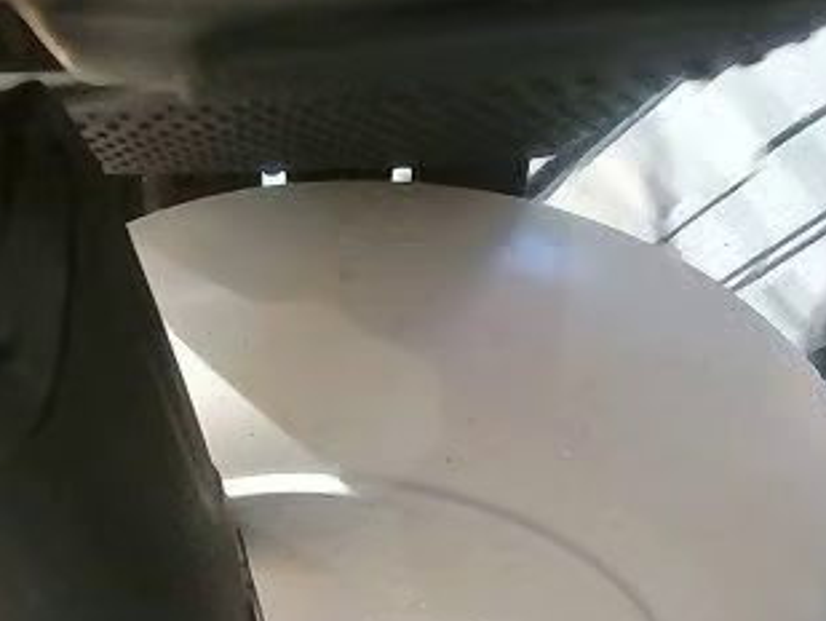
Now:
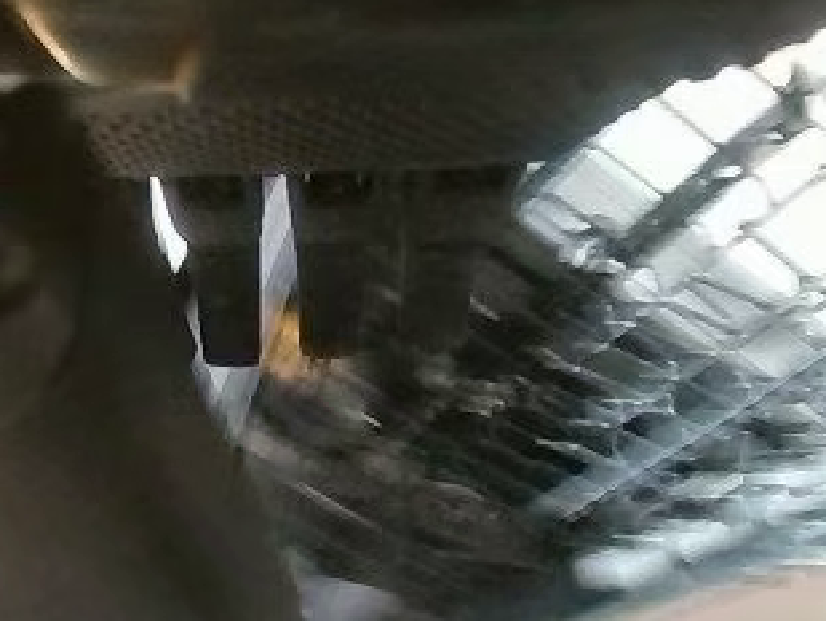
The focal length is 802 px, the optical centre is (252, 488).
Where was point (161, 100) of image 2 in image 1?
on the gripper
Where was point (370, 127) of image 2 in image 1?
on the gripper
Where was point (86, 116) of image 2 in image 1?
on the gripper
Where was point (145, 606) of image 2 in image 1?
on the gripper
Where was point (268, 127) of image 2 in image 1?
on the gripper
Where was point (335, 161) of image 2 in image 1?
on the gripper
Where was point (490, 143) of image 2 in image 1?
on the gripper
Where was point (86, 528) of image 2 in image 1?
on the gripper
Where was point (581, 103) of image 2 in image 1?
on the gripper
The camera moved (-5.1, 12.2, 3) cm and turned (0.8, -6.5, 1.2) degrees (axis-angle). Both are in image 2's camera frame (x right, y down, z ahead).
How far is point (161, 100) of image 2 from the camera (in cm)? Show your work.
In image 1: it moves with the camera, so can't triangulate
Estimated depth ≈ 6.3 cm
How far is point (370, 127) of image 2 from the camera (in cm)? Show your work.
In image 1: it moves with the camera, so can't triangulate
Estimated depth ≈ 6.8 cm
